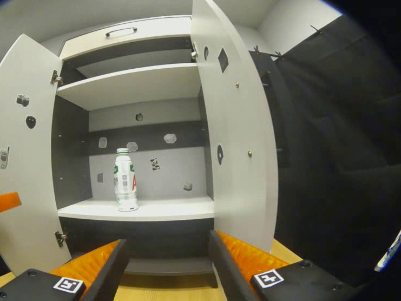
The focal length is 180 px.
Prompt: Between the point at <86, 189> and the shelf at <162, 208>, which is further from where the shot was taken?
Response: The point at <86, 189>.

Prompt: Between the point at <93, 65> and the point at <31, 162>, which is further from where the shot was taken?
Response: The point at <93, 65>.

Prompt: Between the bottle at <125, 180> and the point at <99, 269>, which is further from where the shot was taken?
Response: The bottle at <125, 180>.

Prompt: Between the point at <68, 56> and the point at <42, 189>, which is further from where the shot was taken?
Response: The point at <68, 56>.

